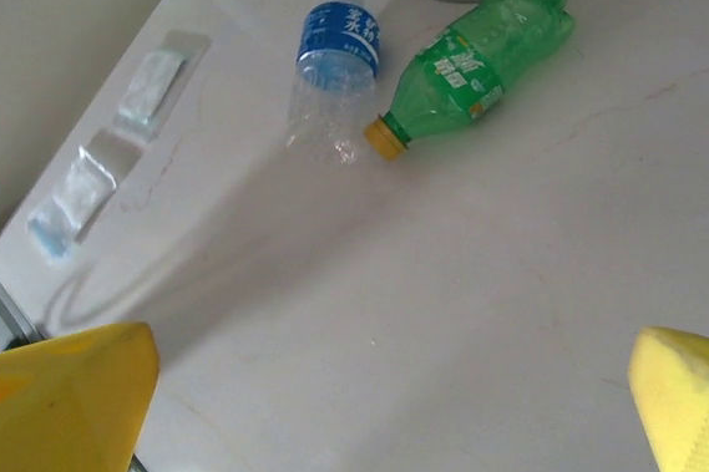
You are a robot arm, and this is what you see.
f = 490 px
Which direction should a lid resting on the green bottle seen at x=455, y=80 be shifted in the image to cover the blue-capped bottle seen at x=333, y=99 instead, right or left?
left
From the camera's view, if the gripper moved a little leftward, would the space between it and the blue-capped bottle seen at x=333, y=99 get larger or smaller?
smaller
